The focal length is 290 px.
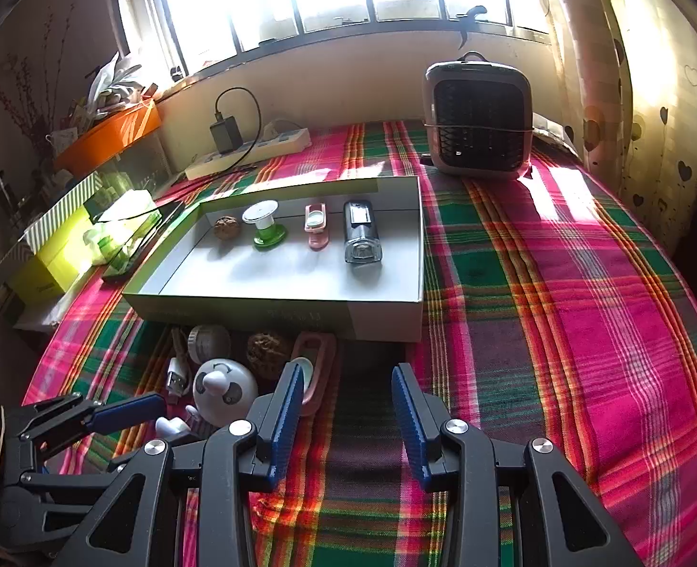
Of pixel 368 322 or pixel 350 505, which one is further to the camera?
pixel 368 322

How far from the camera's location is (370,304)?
0.147 m

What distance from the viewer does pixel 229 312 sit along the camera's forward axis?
17.7 centimetres

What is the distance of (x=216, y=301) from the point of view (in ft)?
0.564

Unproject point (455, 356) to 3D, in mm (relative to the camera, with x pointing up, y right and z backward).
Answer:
(-41, 61, -155)

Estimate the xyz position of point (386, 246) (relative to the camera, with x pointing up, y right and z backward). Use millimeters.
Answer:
(30, 30, -231)

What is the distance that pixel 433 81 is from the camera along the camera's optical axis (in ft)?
0.779

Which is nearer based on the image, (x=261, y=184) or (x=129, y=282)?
(x=129, y=282)

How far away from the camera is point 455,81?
226 mm

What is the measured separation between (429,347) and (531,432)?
77 mm

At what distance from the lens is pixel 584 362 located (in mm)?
129

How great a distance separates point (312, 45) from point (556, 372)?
2.035 ft

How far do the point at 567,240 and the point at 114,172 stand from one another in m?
0.736

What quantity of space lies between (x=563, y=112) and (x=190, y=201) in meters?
0.668

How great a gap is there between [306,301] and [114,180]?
0.596 m

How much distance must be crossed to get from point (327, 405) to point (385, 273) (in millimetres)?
103

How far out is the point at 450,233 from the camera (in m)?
0.234

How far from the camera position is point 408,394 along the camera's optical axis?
0.096 metres

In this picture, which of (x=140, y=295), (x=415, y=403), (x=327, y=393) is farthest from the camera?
(x=140, y=295)

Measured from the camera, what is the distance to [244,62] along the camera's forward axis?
1.485 feet

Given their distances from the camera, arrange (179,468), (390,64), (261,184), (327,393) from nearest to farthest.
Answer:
(179,468), (327,393), (261,184), (390,64)

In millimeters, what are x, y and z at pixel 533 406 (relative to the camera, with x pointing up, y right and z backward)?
(-63, 98, -122)

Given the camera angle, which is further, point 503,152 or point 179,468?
point 503,152
